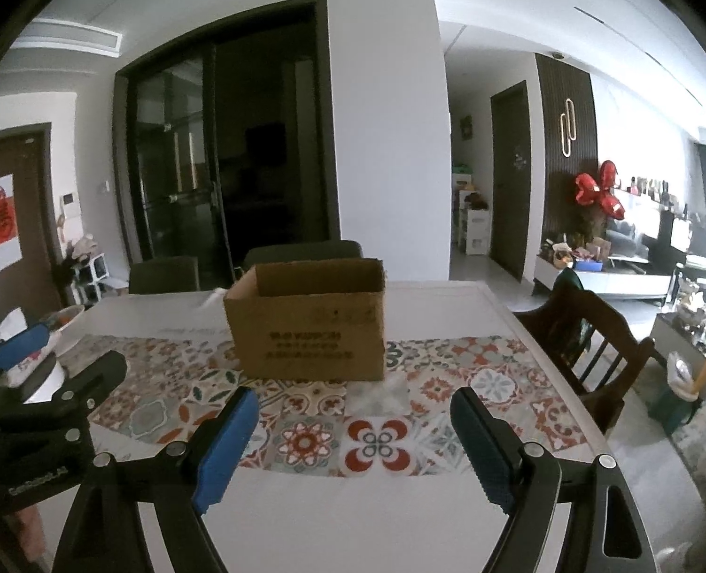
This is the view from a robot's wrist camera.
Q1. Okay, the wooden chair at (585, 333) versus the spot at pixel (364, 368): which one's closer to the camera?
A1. the spot at pixel (364, 368)

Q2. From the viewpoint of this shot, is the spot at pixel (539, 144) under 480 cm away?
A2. yes

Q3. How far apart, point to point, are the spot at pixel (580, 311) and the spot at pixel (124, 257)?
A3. 247.2 cm

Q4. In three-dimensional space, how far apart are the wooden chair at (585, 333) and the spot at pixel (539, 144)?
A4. 224.5 cm

